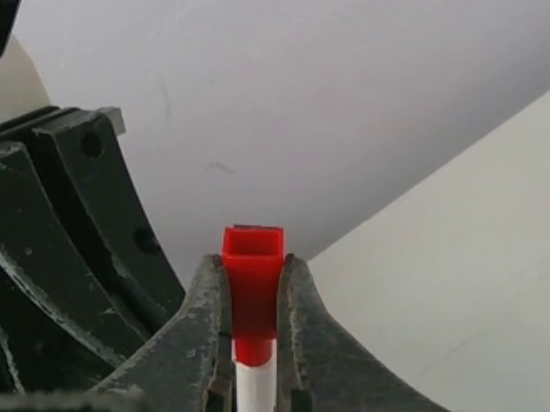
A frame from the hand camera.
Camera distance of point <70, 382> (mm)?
195 mm
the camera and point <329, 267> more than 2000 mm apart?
nope
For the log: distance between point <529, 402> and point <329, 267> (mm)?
270 mm
